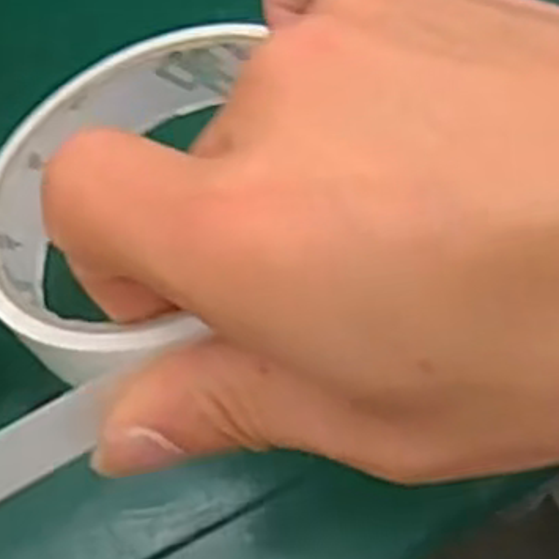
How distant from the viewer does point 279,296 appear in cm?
14.0

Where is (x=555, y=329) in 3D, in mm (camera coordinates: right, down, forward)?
(38, 7, 142)

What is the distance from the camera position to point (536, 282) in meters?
0.139

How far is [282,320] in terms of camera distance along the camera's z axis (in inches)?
5.59

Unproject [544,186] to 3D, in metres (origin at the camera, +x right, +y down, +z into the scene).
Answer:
(0.036, -0.013, 0.138)

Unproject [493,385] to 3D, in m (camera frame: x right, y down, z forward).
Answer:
(0.030, 0.015, 0.146)

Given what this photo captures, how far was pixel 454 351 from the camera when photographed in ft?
0.469

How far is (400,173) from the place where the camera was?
0.453 ft

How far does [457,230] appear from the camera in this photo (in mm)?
138

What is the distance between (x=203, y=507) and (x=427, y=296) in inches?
6.36

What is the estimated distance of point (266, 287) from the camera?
0.460 feet

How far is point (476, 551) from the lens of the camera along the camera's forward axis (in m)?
0.972

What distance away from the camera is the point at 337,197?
0.138 metres

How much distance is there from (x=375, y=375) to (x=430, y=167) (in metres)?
0.030
